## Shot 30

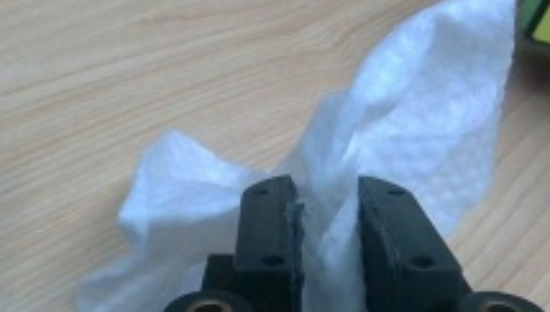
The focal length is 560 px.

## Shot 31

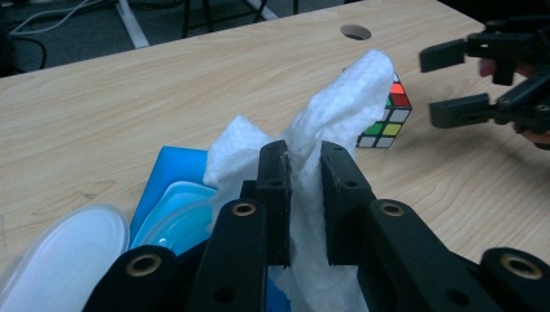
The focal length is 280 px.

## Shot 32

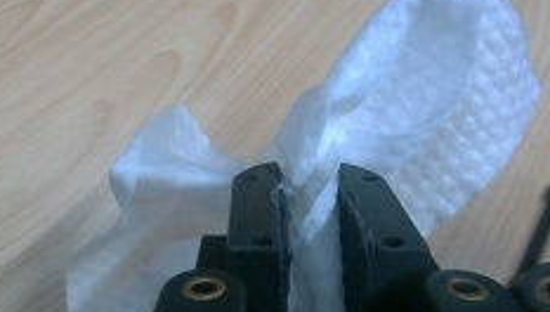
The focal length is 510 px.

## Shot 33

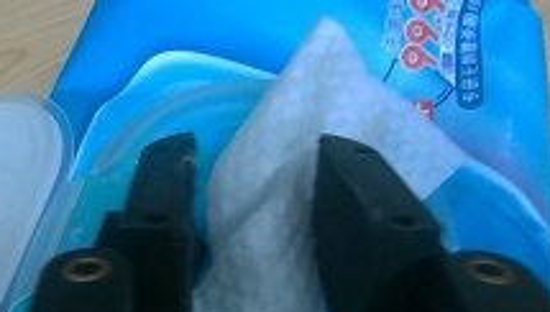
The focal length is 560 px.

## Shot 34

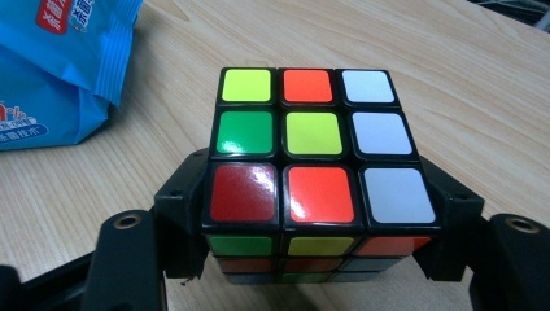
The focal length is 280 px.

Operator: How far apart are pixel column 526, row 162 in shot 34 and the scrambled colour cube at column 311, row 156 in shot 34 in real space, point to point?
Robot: 140 mm.
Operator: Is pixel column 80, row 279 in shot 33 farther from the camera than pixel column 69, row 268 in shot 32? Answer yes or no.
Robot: No.
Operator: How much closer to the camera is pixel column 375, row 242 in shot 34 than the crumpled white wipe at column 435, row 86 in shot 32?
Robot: 49 mm.
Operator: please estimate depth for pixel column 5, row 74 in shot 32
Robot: 204 mm.
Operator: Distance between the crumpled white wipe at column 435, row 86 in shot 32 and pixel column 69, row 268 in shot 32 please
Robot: 111 mm.
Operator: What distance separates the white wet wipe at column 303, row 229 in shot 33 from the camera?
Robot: 99 mm.
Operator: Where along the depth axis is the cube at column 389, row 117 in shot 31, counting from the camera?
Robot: 259 mm.
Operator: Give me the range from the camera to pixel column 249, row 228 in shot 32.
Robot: 84 mm.
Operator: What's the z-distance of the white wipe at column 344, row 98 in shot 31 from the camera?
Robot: 107 mm.
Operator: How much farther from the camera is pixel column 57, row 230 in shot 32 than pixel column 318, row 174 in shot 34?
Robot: 104 mm.
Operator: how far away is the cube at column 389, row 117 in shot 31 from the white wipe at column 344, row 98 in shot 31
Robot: 173 mm.
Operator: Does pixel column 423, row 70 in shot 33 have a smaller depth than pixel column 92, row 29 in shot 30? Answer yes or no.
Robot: Yes.
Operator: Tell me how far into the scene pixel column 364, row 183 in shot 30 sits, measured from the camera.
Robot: 96 mm.
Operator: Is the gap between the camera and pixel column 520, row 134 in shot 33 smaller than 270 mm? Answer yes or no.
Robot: Yes.
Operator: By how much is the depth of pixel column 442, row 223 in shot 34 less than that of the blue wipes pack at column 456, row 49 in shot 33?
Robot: 74 mm.
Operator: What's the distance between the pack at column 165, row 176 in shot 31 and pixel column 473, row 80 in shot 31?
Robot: 421 mm.
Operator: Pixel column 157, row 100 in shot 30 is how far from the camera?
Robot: 177 mm.
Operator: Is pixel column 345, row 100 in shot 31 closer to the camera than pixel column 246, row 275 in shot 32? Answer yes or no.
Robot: No.
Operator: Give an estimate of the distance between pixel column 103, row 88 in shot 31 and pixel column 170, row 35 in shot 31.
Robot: 1314 mm.
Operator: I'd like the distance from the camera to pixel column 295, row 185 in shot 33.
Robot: 100 mm.
